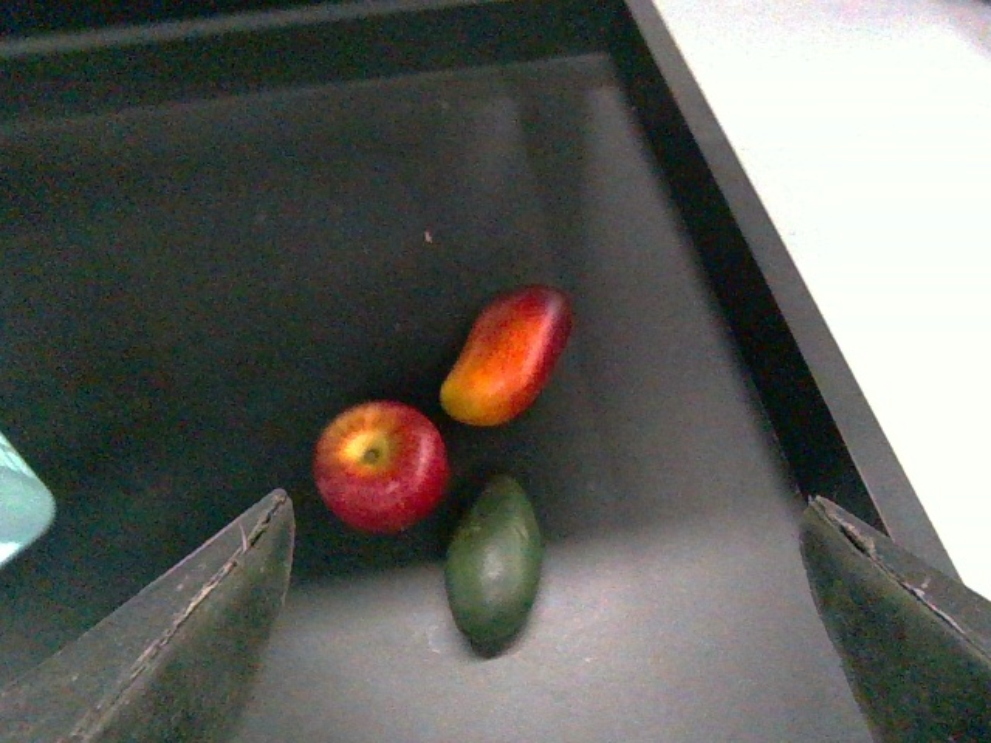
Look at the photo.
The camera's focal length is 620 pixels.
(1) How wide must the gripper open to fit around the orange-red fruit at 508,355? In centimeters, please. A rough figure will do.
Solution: 6cm
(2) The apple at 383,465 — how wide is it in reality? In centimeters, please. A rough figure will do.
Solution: 8cm
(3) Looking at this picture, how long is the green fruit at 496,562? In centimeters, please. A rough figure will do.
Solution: 11cm
